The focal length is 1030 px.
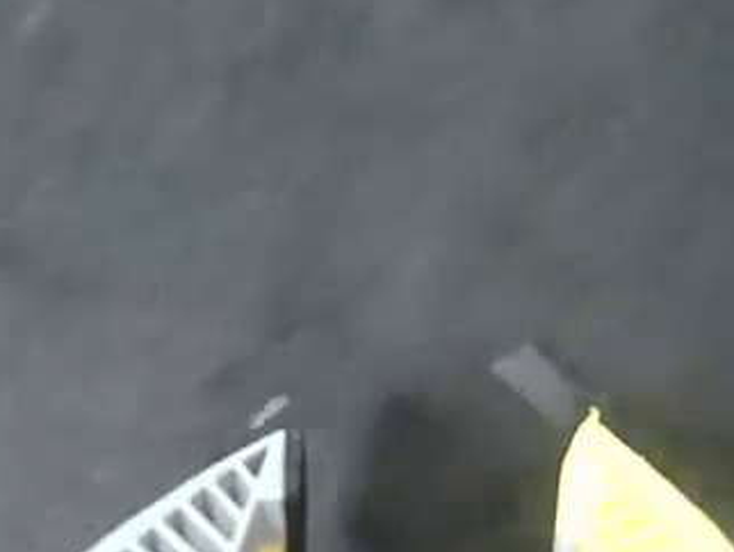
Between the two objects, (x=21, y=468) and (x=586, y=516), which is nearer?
(x=586, y=516)

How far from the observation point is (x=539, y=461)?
134 mm

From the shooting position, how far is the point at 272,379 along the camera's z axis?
141 mm

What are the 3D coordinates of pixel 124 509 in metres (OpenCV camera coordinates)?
(-0.034, 0.033, 0.144)

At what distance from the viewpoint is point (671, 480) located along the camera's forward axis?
0.13 m

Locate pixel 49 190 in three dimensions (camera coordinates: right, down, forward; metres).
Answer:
(-0.046, -0.012, 0.149)

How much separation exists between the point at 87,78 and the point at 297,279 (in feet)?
0.14

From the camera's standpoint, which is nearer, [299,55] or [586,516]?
[586,516]

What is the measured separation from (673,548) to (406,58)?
7.4 centimetres

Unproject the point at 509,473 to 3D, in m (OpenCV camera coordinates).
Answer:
(0.019, 0.026, 0.135)

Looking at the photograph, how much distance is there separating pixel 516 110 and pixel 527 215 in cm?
1.4

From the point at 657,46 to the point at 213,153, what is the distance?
0.06 metres

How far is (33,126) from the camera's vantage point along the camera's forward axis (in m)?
0.15

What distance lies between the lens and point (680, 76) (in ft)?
0.44

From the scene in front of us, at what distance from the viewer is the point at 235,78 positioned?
0.476 ft

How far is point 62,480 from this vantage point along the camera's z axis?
146 millimetres

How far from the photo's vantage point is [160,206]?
14.6 centimetres

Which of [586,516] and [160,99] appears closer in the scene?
[586,516]

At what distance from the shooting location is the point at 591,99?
0.14 meters

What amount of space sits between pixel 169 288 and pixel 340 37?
4.2 cm
